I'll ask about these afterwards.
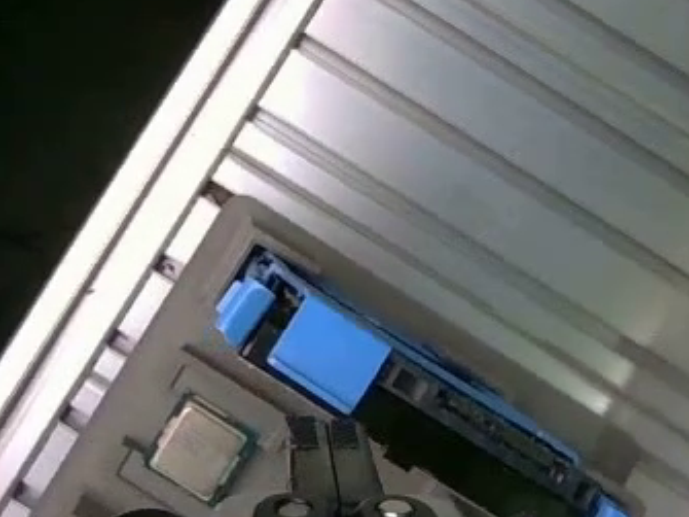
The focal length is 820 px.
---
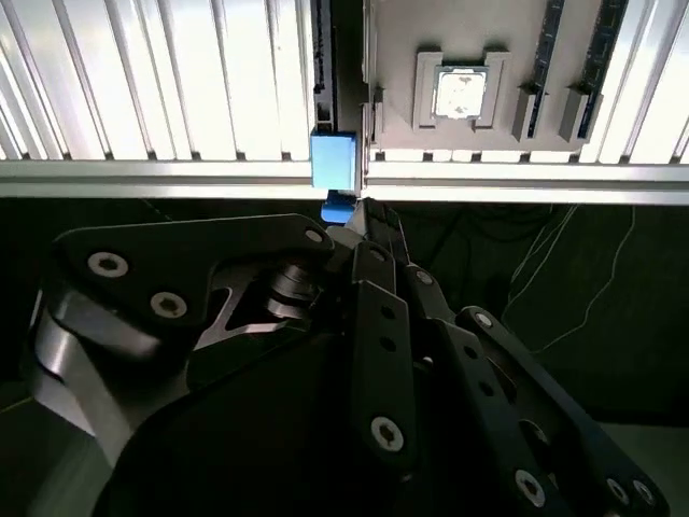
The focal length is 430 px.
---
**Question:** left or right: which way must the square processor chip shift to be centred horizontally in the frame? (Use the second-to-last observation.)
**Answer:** right

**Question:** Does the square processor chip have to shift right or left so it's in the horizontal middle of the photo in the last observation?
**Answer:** left

